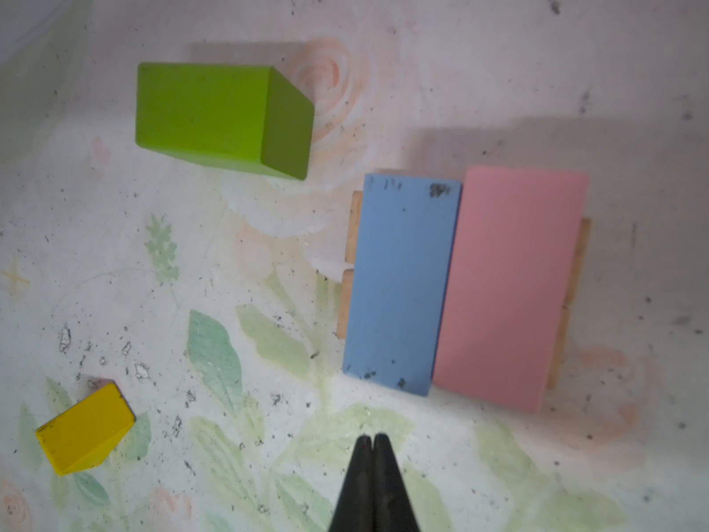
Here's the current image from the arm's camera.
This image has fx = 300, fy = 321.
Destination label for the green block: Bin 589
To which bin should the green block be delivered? The green block should be delivered to Bin 589.
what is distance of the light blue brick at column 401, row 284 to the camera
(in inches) 3.5 inches
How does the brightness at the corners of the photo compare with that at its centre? Darker at the corners
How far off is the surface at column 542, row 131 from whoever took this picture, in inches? 3.9 inches
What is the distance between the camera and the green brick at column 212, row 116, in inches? 4.3 inches
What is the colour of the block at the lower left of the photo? Bright yellow
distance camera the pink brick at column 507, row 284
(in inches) 3.0 inches
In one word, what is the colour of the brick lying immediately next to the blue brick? Pink
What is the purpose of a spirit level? A spirit level is used to check whether a surface is horizontal or vertical.
